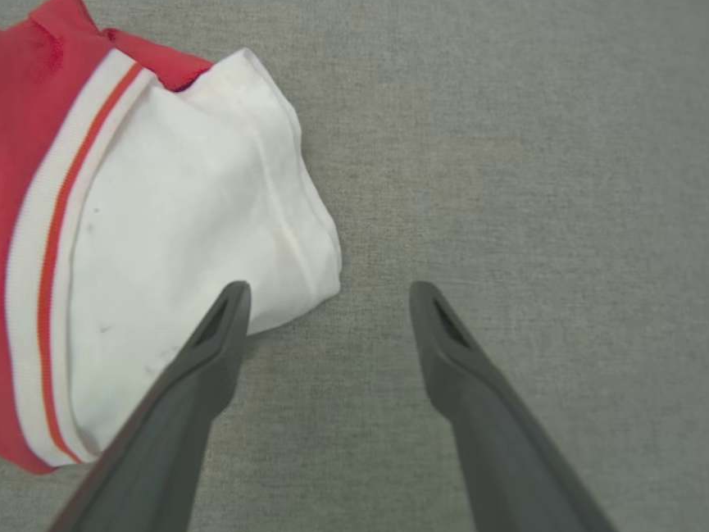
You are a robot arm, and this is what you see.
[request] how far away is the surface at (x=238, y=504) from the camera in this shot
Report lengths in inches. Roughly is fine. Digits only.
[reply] 6
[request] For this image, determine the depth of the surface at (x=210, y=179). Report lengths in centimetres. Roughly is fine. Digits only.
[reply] 13
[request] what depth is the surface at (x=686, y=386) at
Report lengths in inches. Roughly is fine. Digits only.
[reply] 7
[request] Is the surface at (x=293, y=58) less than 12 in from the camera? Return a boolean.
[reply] True
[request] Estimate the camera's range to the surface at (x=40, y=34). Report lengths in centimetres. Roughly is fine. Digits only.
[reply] 14
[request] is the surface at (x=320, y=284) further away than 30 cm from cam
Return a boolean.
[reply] False
